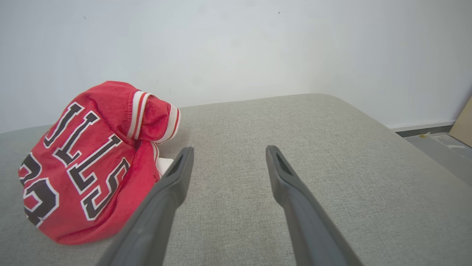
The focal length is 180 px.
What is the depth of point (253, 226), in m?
0.198
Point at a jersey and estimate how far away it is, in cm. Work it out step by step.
Pixel: (92, 162)
Opposite edges: (42, 232), (149, 93)
Apparent span = sqrt((149 - 42)**2 + (232 - 93)**2) = 175 px
Actual span ~ 19.6 cm
Distance = focal length * actual span / apparent span = 180 * 19.6 / 175 = 20.2 cm
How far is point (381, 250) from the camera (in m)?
0.173
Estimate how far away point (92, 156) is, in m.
0.187
